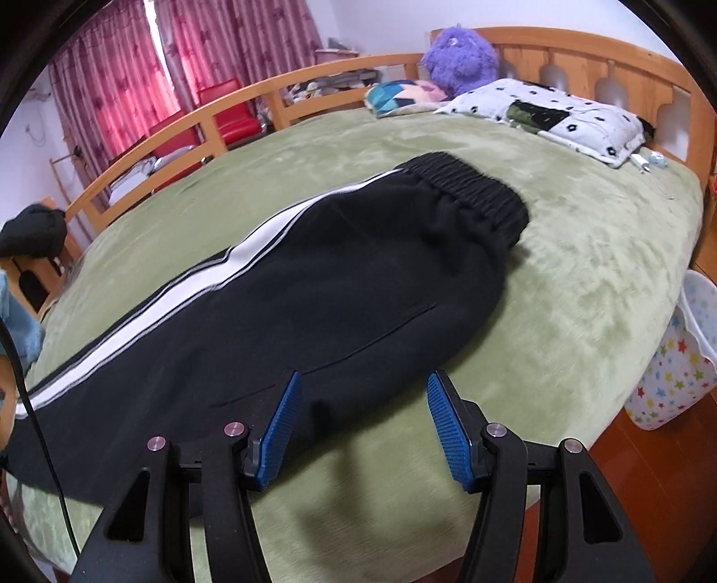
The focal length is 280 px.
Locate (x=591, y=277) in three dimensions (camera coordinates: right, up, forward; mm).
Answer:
(212, 26, 192)

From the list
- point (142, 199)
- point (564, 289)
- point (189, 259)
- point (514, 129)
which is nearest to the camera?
point (564, 289)

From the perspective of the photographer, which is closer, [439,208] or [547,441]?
[547,441]

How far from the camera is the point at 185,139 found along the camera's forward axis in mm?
1516

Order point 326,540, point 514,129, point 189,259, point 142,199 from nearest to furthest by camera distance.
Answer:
point 326,540, point 189,259, point 514,129, point 142,199

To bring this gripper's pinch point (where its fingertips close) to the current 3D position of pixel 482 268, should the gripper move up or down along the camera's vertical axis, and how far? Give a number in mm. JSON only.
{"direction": "up", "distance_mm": 64}

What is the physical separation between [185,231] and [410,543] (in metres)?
0.597

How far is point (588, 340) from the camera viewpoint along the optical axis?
0.157 metres

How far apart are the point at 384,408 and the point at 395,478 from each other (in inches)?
1.80

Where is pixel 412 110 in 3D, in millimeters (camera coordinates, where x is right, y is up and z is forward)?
(173, 677, 777)

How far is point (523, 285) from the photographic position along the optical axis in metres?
0.205

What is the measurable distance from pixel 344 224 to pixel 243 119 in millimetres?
2165

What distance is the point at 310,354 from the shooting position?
0.189 m

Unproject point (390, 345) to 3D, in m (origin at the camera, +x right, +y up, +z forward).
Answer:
(0.018, -0.024, 0.172)

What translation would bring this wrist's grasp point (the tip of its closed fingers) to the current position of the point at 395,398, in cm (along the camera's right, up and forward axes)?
(1.9, -2.1, 3.9)

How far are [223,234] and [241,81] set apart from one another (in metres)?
2.127

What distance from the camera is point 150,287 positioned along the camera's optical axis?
352mm

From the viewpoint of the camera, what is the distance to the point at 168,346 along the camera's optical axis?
8.99 inches

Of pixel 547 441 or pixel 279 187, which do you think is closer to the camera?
pixel 547 441

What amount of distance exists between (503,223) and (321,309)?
6.20 inches

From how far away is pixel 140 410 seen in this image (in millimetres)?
181

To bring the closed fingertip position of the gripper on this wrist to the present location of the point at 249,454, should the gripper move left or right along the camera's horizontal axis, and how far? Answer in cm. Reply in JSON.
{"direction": "left", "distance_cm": 3.3}

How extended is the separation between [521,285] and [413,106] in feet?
2.911

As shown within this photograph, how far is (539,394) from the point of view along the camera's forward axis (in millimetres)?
145

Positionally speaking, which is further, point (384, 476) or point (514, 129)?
point (514, 129)

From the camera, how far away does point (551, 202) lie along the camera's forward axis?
278 mm

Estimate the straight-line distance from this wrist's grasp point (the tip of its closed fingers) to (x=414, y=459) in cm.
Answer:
5.9
